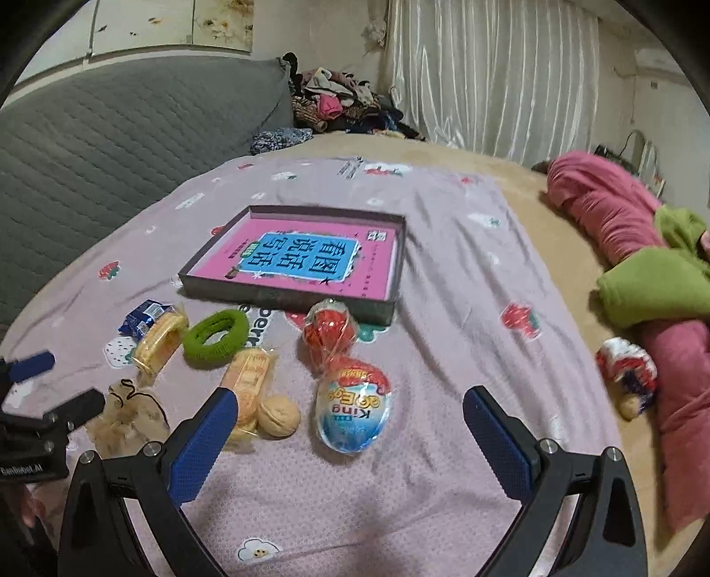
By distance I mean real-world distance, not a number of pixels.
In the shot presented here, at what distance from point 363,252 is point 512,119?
262.1 centimetres

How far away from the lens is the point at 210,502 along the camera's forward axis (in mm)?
149

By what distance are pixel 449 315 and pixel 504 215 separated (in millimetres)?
411

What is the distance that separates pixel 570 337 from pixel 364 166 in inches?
29.14

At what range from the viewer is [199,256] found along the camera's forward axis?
0.38 meters

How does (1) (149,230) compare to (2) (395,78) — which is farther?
(2) (395,78)

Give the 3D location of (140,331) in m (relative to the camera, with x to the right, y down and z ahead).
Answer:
(-0.261, 0.026, 0.260)

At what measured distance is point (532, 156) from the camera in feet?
6.41

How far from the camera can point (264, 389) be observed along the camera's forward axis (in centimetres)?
21.5

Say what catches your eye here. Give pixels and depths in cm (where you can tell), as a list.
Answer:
- shallow dark tray (284, 295): 31.6 cm
- beige mesh pouch (127, 420)
- orange wafer pack (249, 386): 20.7 cm
- toy egg (354, 411): 17.6 cm
- walnut (278, 417): 19.1 cm
- green ring (216, 332)

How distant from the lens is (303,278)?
369mm

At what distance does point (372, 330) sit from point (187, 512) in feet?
0.86

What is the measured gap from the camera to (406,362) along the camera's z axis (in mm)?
264

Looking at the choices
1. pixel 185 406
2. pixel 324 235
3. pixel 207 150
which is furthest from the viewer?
pixel 207 150

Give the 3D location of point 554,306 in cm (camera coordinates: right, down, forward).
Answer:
(30.6, -0.5, 33.0)

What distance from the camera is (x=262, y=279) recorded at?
1.200ft

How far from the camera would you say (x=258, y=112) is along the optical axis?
3.608 ft

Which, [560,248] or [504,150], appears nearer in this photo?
[560,248]
